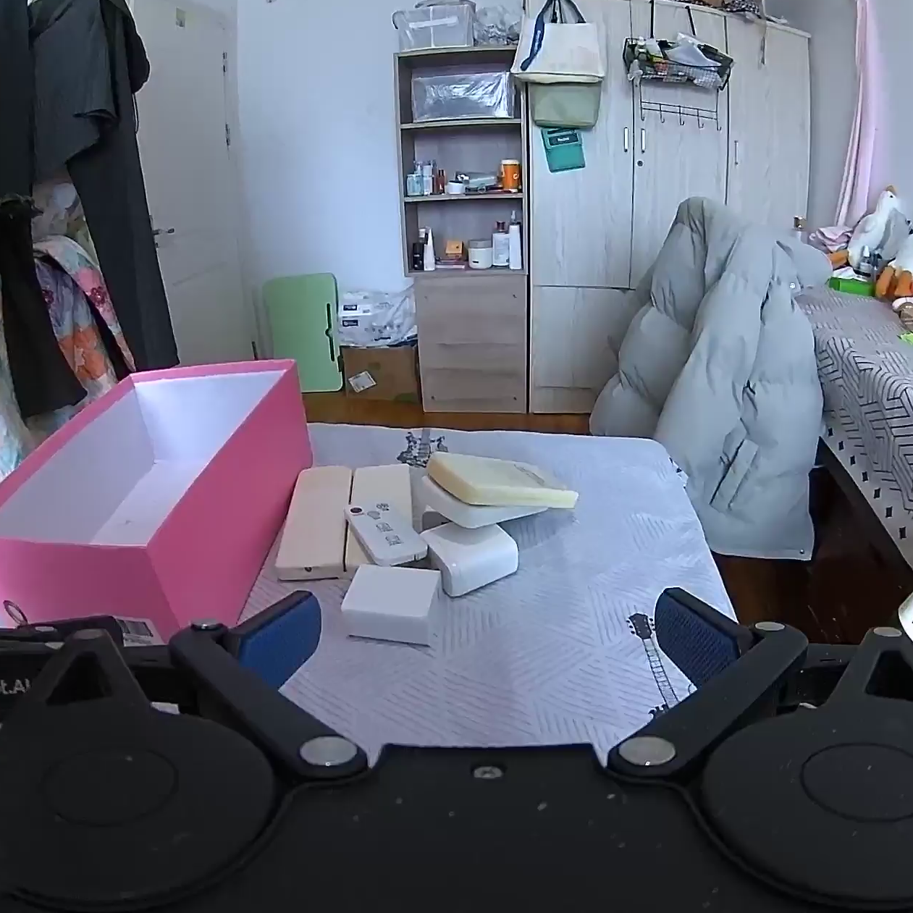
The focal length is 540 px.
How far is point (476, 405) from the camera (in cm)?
228.0
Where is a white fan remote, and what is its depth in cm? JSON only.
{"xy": [391, 541], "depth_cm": 37.1}
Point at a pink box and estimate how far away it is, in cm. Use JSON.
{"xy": [153, 506], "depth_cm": 45.8}
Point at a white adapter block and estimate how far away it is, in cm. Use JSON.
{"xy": [391, 604], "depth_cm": 32.3}
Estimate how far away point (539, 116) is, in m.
1.570
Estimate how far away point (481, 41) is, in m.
1.551
